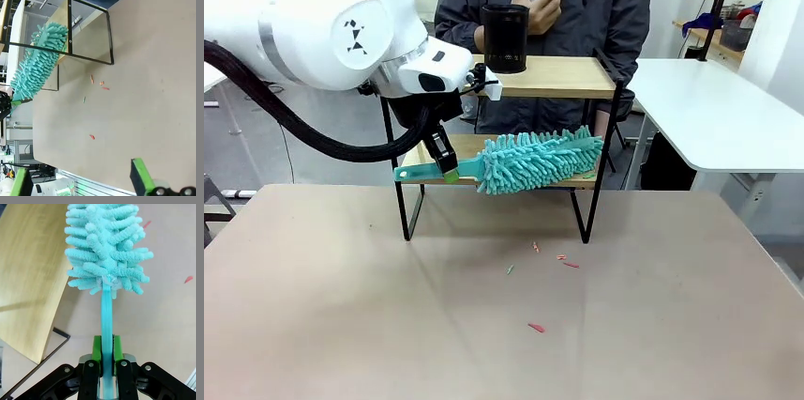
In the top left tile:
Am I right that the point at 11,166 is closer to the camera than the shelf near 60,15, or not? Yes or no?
No.
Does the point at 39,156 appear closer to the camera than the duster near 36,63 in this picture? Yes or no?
No.
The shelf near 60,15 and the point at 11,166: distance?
2350 millimeters.
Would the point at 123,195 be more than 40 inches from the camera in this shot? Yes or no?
No.
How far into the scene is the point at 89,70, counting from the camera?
689 millimeters.
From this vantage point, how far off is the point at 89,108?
666 millimeters.
